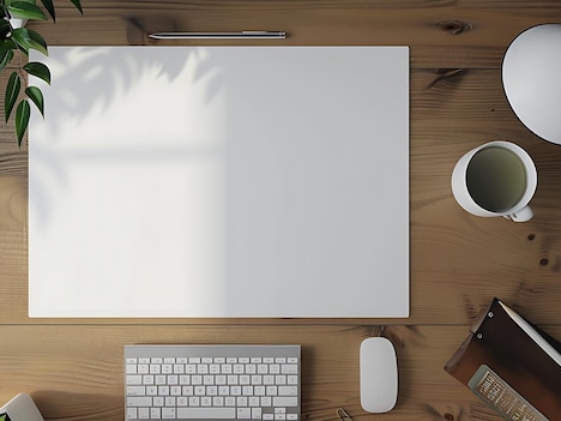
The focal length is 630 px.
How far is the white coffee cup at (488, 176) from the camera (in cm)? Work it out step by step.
Edges: (450, 183), (537, 182)
Physical size across the view ≈ 12.7 cm
Apparent size = √((537 - 450)² + (183 - 182)²) = 87 px
Depth = focal length · physical size / apparent size = 630 · 12.7 / 87 = 92.0 cm
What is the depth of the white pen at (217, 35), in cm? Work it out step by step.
Edges: (148, 34), (288, 34)
Physical size across the view ≈ 21.1 cm
Apparent size = 288 - 148 = 140 px
Depth = focal length · physical size / apparent size = 630 · 21.1 / 140 = 95.0 cm
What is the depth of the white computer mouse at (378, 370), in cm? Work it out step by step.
Edges: (378, 336), (379, 413)
Physical size across the view ≈ 11.7 cm
Apparent size = √((379 - 378)² + (413 - 336)²) = 77 px
Depth = focal length · physical size / apparent size = 630 · 11.7 / 77 = 95.7 cm
